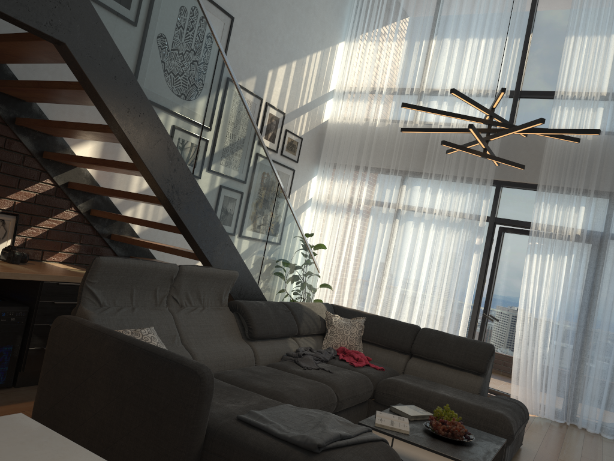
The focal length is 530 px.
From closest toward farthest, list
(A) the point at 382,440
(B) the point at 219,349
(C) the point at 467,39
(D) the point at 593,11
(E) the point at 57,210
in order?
(A) the point at 382,440
(B) the point at 219,349
(E) the point at 57,210
(D) the point at 593,11
(C) the point at 467,39

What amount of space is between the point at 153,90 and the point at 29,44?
0.69 meters

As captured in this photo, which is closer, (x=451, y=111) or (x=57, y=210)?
(x=57, y=210)

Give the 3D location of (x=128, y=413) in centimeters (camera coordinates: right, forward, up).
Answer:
(-81, 241, -83)

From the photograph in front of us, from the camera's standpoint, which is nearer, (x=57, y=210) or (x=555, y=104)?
(x=57, y=210)

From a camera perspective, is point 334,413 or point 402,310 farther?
point 402,310

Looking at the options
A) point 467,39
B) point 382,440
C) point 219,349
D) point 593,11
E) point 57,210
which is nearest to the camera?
point 382,440

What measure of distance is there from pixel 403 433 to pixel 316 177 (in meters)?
4.82

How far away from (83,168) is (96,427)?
2.35 m

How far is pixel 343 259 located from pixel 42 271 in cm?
401

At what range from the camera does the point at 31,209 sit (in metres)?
3.91

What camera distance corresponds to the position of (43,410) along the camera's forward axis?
106 inches

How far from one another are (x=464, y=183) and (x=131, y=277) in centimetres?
437

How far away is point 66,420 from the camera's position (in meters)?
2.60

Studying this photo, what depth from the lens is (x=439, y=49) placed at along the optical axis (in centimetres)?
669

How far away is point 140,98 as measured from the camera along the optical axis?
122 inches

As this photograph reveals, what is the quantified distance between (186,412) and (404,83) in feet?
18.5

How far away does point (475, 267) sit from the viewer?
239 inches

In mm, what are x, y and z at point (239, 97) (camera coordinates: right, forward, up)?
(-499, 3931, 982)

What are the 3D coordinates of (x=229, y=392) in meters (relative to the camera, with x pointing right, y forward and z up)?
(-0.41, 2.83, -0.86)

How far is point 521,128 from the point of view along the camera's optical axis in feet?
9.20

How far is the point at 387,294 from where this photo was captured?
6.53m

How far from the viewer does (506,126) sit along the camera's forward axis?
317 cm
